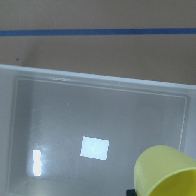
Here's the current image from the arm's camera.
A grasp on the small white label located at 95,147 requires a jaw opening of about 0.044 metres.
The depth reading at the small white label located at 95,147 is 0.321 metres.
